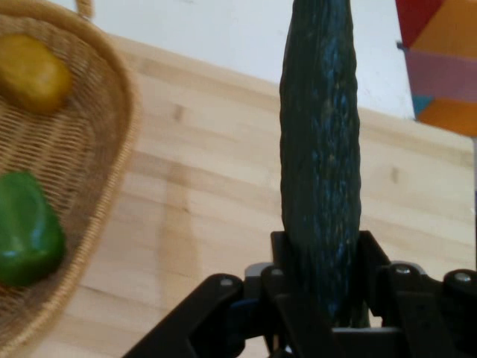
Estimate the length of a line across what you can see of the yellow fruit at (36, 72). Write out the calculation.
Real size ≈ 6.9 cm
Edge pixels: (36, 39), (36, 113)
Size in the image = 113 − 39 = 74 px
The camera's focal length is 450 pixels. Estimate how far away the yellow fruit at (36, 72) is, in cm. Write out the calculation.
Distance = focal length × real size ÷ size in the image = 450 × 6.9 ÷ 74 = 42.0 cm
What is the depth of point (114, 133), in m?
0.436
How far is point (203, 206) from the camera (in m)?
0.454
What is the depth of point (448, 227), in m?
0.491
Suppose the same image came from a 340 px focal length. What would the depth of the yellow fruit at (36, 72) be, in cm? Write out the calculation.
Distance = focal length × real size ÷ size in the image = 340 × 6.9 ÷ 74 = 31.7 cm
